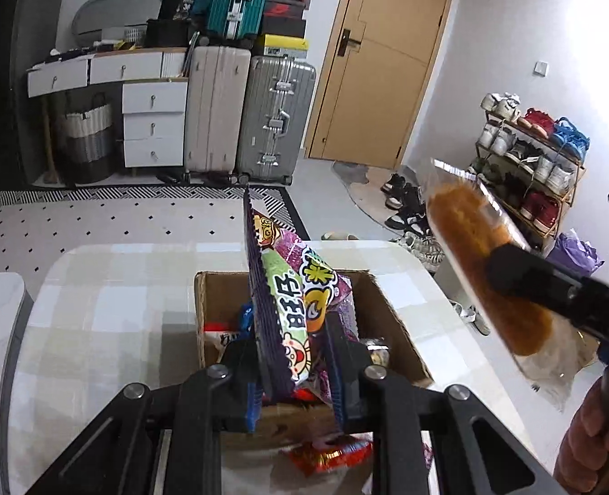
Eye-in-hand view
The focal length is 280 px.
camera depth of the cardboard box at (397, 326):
0.9 feet
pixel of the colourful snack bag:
(290, 307)
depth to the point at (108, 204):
3.9 feet
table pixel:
(93, 307)
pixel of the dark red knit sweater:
Can't see any dark red knit sweater
